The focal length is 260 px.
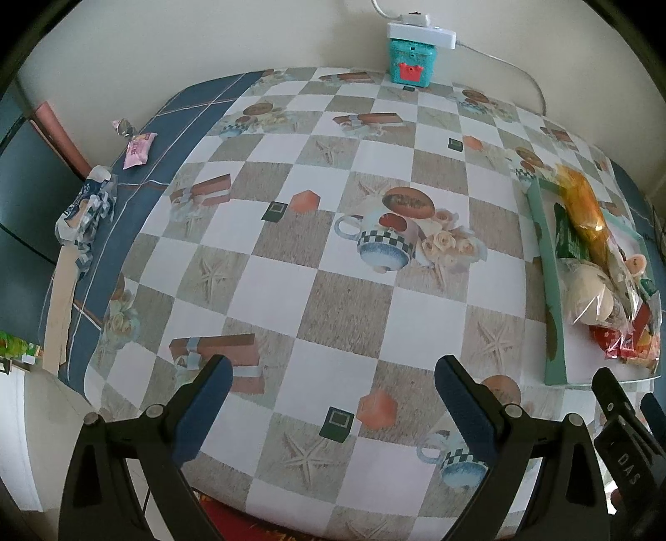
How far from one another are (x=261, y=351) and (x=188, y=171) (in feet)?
0.881

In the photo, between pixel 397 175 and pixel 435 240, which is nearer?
pixel 435 240

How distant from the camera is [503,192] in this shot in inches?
9.15

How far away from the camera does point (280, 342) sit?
19.5 cm

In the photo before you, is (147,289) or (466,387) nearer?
(466,387)

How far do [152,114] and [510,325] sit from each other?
789mm

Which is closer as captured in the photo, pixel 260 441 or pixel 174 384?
pixel 260 441

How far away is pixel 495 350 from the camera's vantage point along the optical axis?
0.579ft

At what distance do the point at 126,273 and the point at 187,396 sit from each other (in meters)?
0.263

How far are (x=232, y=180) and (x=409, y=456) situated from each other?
32.6 cm

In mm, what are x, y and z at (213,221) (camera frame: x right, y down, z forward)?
(-127, -69, 246)

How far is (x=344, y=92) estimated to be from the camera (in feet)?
1.071

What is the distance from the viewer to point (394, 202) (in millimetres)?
236

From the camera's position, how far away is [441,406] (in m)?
0.166

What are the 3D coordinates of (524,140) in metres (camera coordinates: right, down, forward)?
(0.303, -0.229, 0.268)

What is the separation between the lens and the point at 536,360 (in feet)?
0.550

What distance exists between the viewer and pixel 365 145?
0.886 feet

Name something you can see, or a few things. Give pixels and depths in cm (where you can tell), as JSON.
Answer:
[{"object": "pink snack pack", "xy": [139, 150], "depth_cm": 29.7}, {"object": "tray", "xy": [551, 291], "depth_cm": 17.2}, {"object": "white power strip", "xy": [422, 33]}, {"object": "blue-white wrapped pack", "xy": [85, 207]}]
